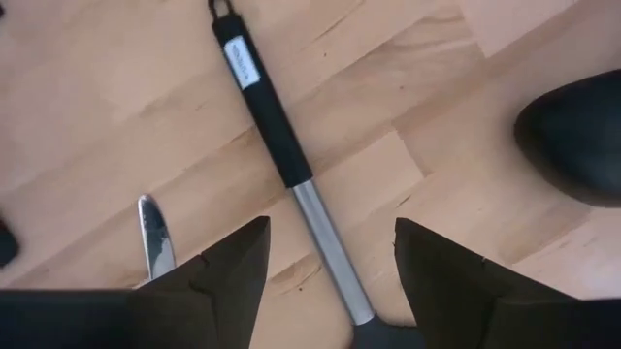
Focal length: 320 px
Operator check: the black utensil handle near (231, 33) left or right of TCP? left
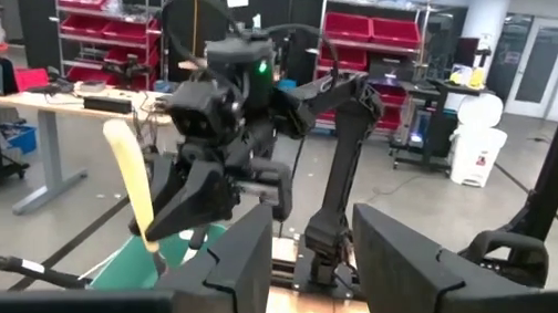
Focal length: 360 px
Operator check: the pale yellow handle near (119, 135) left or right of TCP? left
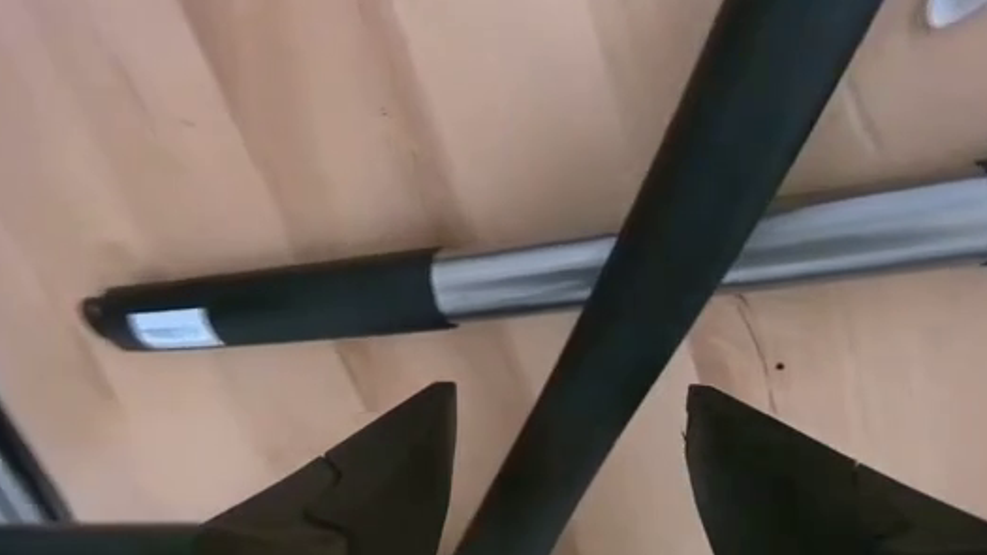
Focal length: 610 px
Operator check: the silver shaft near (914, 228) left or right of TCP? right
